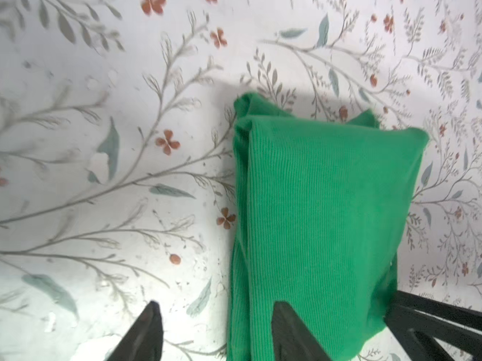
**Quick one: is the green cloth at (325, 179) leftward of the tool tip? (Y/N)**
N

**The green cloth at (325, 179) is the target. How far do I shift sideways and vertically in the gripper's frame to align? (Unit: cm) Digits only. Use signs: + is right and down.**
(6.5, -2.2)

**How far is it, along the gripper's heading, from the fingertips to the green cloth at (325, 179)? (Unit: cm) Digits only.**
6.7

